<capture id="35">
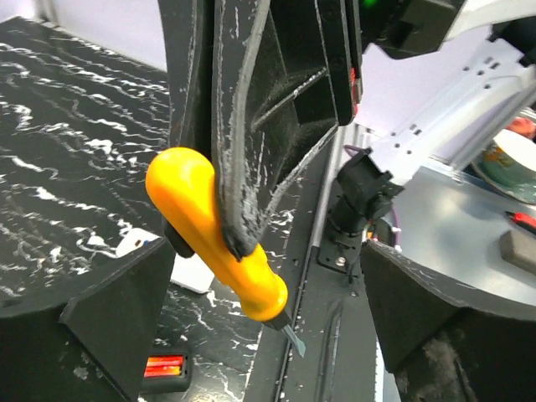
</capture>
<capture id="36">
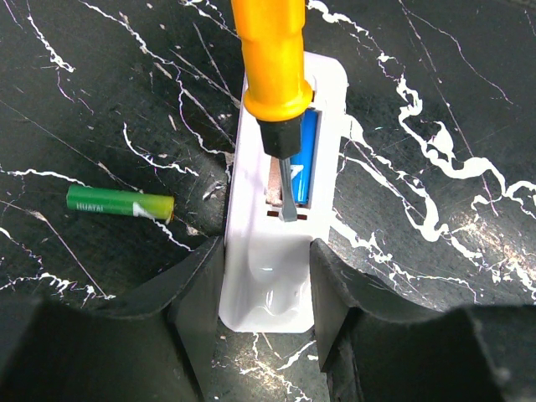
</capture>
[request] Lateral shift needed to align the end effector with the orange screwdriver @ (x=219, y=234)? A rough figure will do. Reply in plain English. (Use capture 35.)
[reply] Around 11 mm left.
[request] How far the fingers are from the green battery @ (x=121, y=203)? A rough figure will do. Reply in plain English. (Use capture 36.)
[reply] I'd put it at 67 mm.
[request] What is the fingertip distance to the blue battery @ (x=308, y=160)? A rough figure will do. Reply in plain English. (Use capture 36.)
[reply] My estimate: 44 mm.
